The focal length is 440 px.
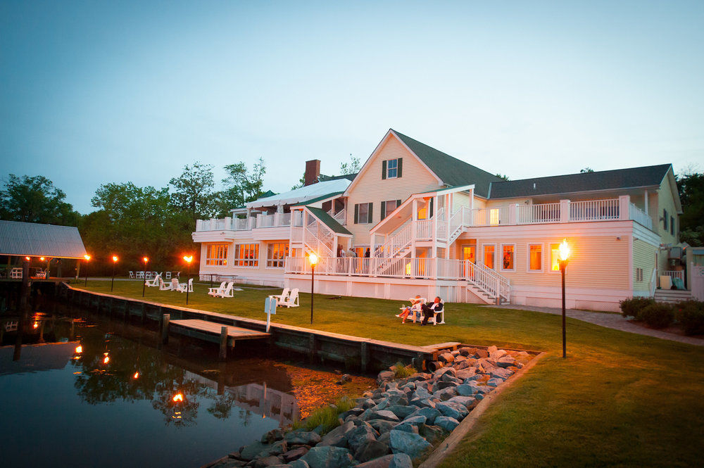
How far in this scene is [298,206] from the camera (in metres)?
29.9

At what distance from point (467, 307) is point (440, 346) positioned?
31.2ft

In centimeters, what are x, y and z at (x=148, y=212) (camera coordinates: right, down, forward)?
(-2917, -312, 6312)

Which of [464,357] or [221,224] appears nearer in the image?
[464,357]

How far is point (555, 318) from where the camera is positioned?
16844 mm

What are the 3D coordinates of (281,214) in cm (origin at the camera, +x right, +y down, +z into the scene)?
(-538, -151, 3384)

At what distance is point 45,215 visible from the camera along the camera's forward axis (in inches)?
2440

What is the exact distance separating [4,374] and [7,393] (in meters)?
2.50

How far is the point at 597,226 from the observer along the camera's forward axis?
20250 millimetres

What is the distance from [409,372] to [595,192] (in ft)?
66.7

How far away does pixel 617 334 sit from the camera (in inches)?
518

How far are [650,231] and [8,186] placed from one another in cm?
7447

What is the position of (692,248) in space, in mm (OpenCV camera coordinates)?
(20392, 844, 26422)

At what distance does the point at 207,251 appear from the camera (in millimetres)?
41656

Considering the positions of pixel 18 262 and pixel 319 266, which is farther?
pixel 18 262

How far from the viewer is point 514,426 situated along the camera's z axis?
5637mm

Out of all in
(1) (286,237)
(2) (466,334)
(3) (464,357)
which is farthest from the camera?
(1) (286,237)

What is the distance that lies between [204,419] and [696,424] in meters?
8.39

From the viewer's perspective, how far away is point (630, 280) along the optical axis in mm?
19406

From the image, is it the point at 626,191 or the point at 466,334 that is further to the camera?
the point at 626,191

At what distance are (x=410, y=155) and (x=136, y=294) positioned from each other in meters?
18.3

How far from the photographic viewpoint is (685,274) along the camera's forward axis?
87.4 feet

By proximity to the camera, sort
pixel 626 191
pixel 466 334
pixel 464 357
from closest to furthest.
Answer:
1. pixel 464 357
2. pixel 466 334
3. pixel 626 191
